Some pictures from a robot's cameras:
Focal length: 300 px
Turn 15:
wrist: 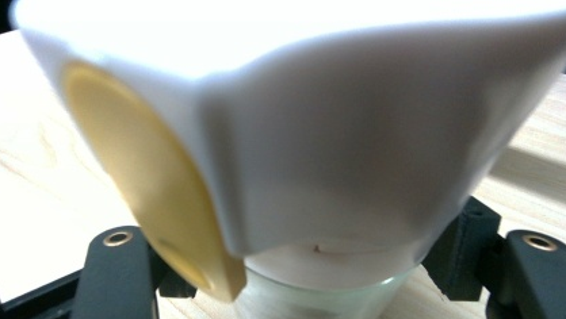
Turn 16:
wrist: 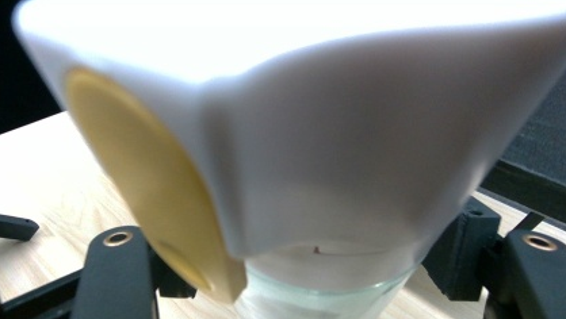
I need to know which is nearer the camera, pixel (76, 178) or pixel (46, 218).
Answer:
pixel (46, 218)
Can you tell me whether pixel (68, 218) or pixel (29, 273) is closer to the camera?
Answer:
pixel (29, 273)
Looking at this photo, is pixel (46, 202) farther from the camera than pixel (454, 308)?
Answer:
yes
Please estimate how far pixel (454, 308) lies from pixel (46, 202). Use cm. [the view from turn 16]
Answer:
45.7 centimeters
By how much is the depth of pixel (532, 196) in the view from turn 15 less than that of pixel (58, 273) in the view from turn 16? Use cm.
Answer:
11.2 centimeters
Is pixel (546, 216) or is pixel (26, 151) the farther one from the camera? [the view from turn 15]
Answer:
pixel (26, 151)
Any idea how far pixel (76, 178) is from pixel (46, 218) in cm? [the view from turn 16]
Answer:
6.7 centimeters
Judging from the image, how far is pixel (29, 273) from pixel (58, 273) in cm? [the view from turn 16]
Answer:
2.8 centimeters
